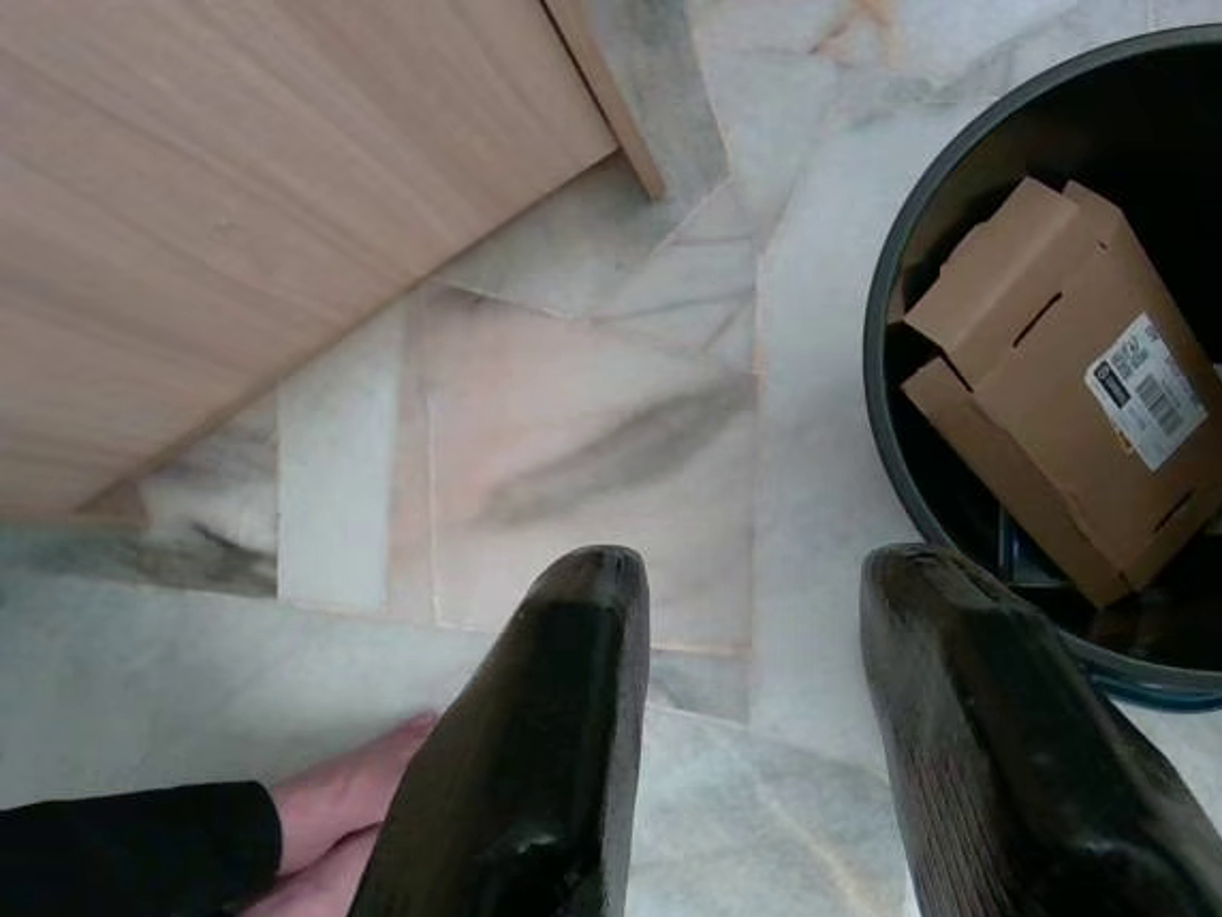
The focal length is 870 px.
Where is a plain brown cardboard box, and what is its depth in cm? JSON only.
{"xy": [1077, 417], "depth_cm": 50.6}
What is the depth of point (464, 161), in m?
0.58
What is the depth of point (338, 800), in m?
0.69
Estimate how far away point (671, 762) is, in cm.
68.1
